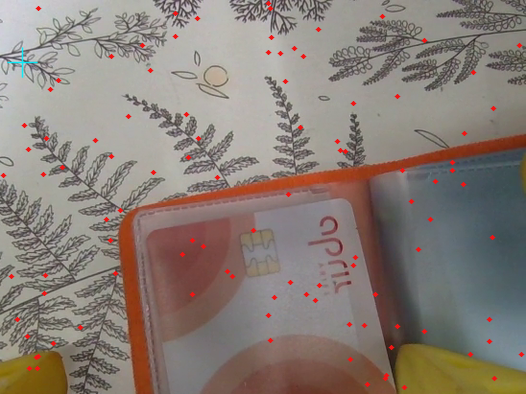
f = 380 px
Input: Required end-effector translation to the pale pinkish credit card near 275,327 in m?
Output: Right by 0.012 m, up by 0.009 m and forward by 0.004 m
